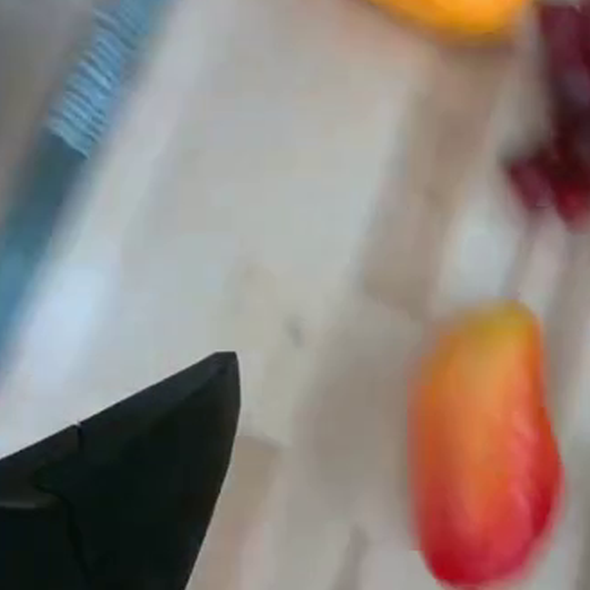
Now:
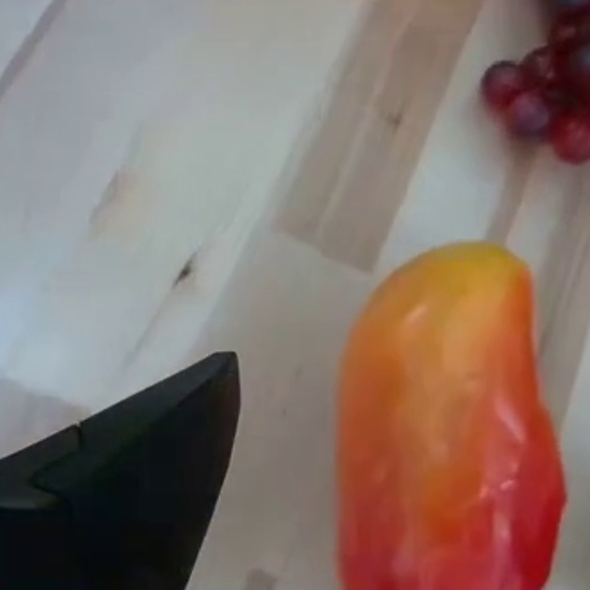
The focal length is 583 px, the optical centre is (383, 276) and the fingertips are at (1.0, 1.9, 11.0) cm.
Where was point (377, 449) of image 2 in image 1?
[437, 456]
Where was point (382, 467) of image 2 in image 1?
[442, 468]
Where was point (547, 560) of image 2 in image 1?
[551, 520]
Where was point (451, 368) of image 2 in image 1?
[483, 404]
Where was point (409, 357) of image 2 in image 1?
[455, 397]
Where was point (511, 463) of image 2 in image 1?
[527, 458]
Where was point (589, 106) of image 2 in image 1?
[585, 178]
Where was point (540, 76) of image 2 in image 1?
[548, 161]
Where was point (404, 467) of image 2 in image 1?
[456, 470]
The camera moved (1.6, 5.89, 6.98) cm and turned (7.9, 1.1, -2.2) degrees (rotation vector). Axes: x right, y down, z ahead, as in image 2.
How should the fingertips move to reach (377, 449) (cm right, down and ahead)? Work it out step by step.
In image 1: (437, 456)
Lens distortion: small
With the camera's turn undone = (437, 456) rotated by (-7.9, -1.1, 2.2) degrees = (419, 550)
Disparity in y = 550 - 449 = 101 px
Pixels from centre = 550 - 276 = 274 px
Depth = (focal length × move down - pixels from centre × move ahead) / disparity = (583 × 5.89 - 274 × 6.98) / 101 = (3433.87 - 1912.52) / 101 = 1521.35 / 101 = 15.1 cm
Right of the camera = (x - centre x) × depth / focal length = (377 - 383) × 15.1 / 583 = -0.2 cm
Down from the camera = (y - centre y) × depth / focal length = (449 - 276) × 15.1 / 583 = 4.5 cm
From the fingertips = (right, down, depth) - fingertips = (-0.2, 4.5, 15.1) - (1.0, 1.9, 11.0) = (-1.2, 2.6, 4.1) cm
If I closed now, would that point be between the fingertips? no
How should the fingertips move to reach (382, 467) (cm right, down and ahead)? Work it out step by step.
In image 1: (442, 468)
Lens distortion: small
With the camera's turn undone = (442, 468) rotated by (-7.9, -1.1, 2.2) degrees = (424, 564)
Disparity in y = 564 - 467 = 97 px
Pixels from centre = 564 - 276 = 288 px
Depth = (focal length × move down - pixels from centre × move ahead) / disparity = (583 × 5.89 - 288 × 6.98) / 97 = (3433.87 - 2010.24) / 97 = 1423.63 / 97 = 14.7 cm
Right of the camera = (x - centre x) × depth / focal length = (382 - 383) × 14.7 / 583 = 0.0 cm
Down from the camera = (y - centre y) × depth / focal length = (467 - 276) × 14.7 / 583 = 4.8 cm
From the fingertips = (right, down, depth) - fingertips = (0.0, 4.8, 14.7) - (1.0, 1.9, 11.0) = (-1.0, 2.9, 3.7) cm
If I closed now, would that point be between the fingertips? no
